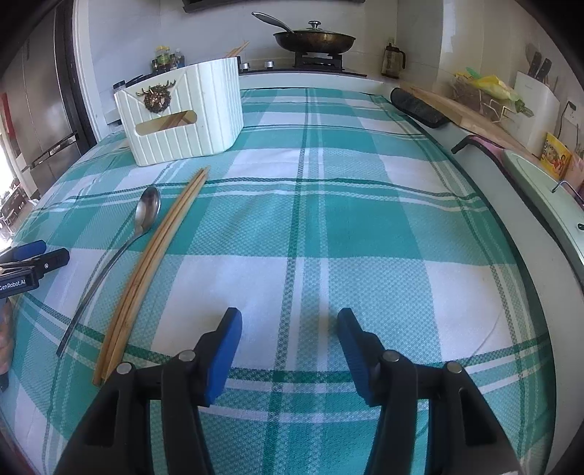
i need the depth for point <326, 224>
The distance between the lens and point <326, 224> is 17.2cm.
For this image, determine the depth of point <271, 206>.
The estimated depth of point <271, 206> from the camera is 18.6cm.
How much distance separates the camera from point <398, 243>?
The z-distance from the camera to point <398, 243> is 15.7cm.
